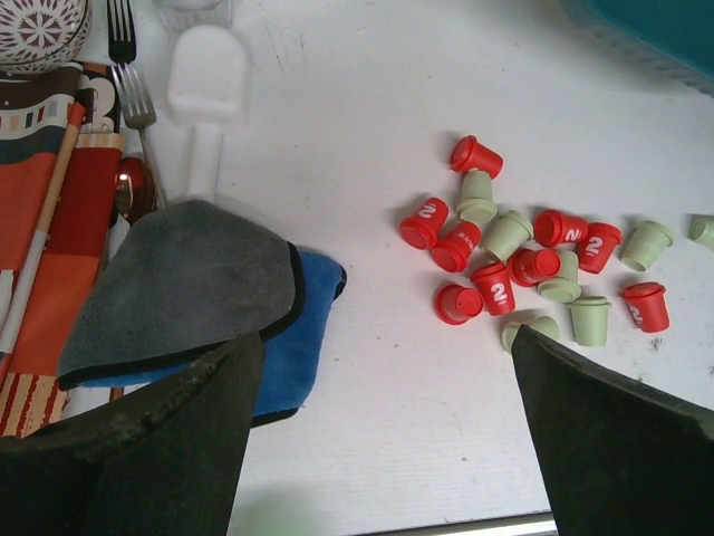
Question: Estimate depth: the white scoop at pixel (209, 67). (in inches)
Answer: 14.5 inches

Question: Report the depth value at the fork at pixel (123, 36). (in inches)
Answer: 15.7 inches

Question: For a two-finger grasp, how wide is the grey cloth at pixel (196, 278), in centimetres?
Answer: 10.9 centimetres

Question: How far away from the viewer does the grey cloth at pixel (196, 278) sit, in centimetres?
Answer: 33.6 centimetres

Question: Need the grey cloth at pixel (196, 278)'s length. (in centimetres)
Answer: 16.1 centimetres

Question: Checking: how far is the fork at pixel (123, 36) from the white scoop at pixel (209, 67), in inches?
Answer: 4.1 inches

